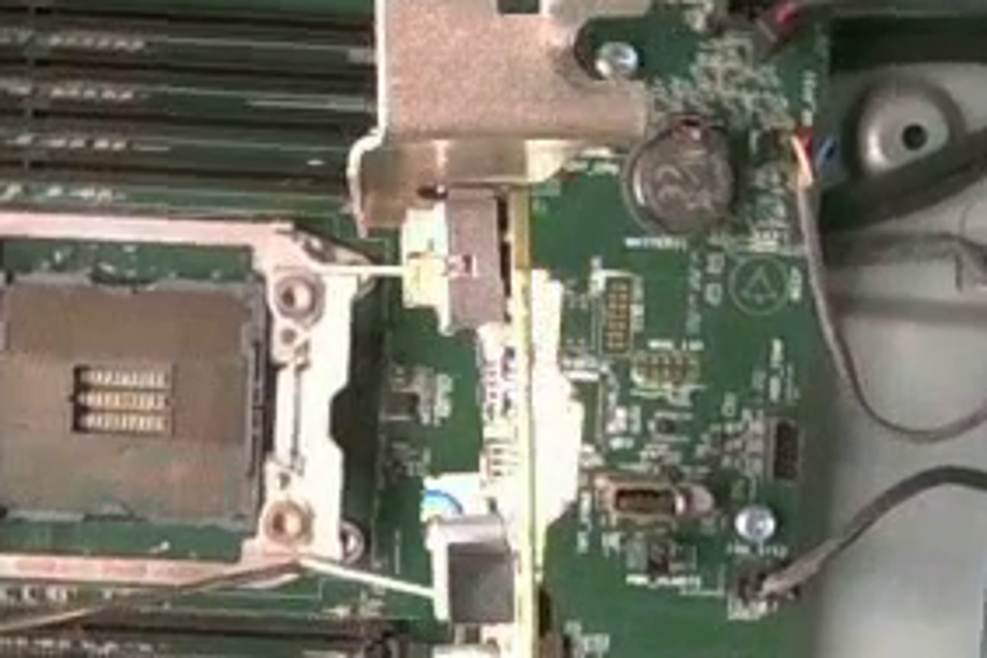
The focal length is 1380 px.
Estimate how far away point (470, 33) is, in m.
0.124
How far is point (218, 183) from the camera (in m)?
0.282
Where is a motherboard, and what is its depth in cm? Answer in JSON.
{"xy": [673, 446], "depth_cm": 29.1}
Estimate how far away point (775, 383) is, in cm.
29.1
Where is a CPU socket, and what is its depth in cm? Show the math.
Location: (117, 404)
Endpoints: (104, 578), (119, 217)
Span in pixels = √((119 - 104)² + (578 - 217)²) = 361 px
Real span ≈ 7.5 cm
Distance from the camera = focal length × real span / span in pixels = 1380 × 7.5 / 361 = 28.7 cm
